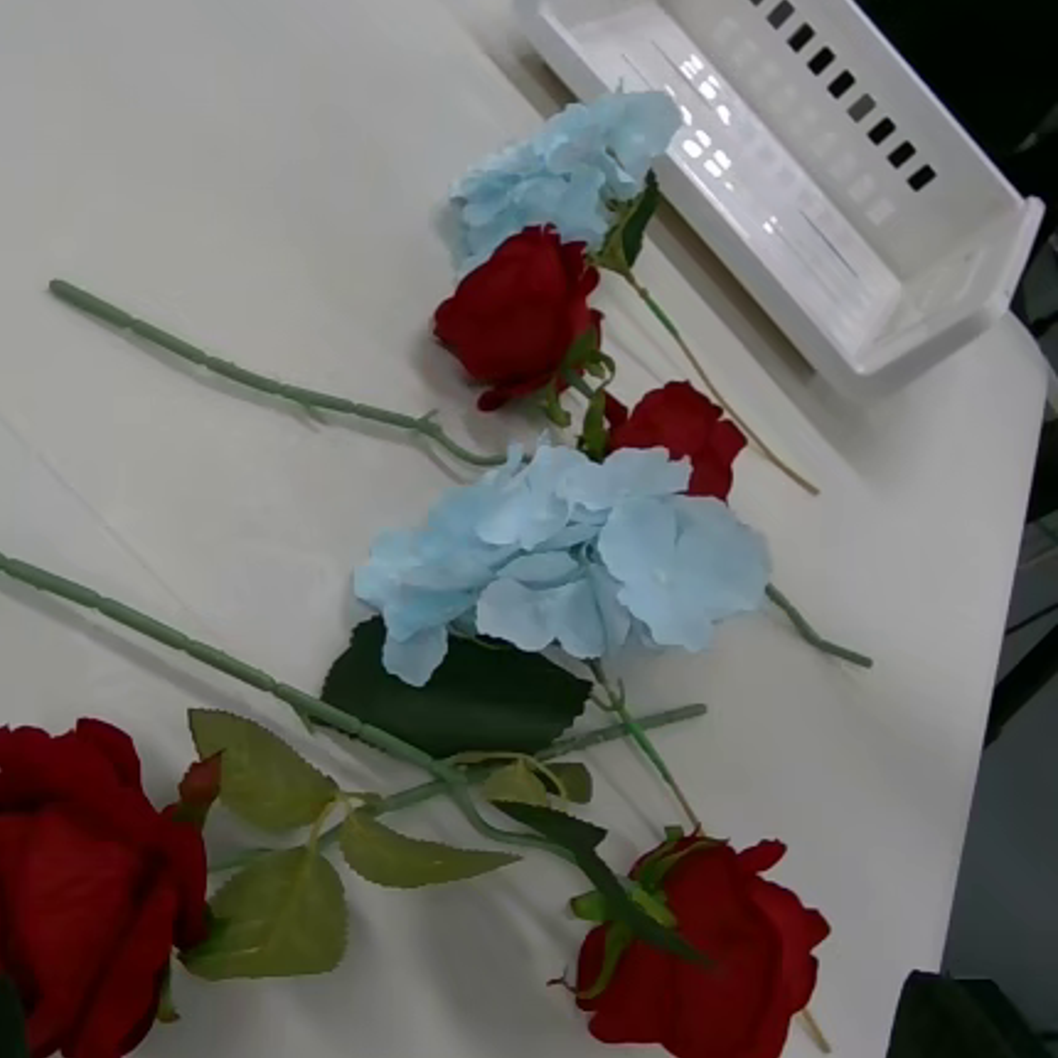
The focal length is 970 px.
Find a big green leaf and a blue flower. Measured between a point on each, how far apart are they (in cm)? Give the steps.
Big green leaf: at (264, 781), depth ≈ 30.1 cm
Blue flower: at (554, 544), depth ≈ 34.2 cm
Difference across the image ≈ 11.9 cm
Depth difference = 34.2 − 30.1 = 4.1 cm
Straight-line distance = √(difference across the image² + depth difference²) = √(11.9² + 4.1²) = 12.6 cm
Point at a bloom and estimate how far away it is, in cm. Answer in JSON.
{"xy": [67, 874], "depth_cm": 22.3}
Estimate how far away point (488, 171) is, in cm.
51.3
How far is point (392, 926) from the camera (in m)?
0.33
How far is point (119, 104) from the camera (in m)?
0.44
